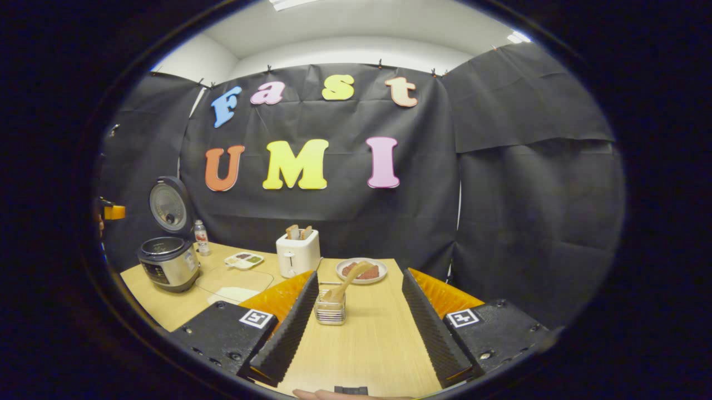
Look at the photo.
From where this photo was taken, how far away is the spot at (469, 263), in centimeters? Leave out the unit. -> 77.8
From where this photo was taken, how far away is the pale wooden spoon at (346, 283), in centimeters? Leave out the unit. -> 38.6
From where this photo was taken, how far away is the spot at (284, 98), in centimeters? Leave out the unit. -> 86.4
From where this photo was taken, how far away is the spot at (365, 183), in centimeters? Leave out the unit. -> 88.7
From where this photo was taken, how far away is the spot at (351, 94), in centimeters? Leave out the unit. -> 88.2
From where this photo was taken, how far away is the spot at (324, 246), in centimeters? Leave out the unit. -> 89.6
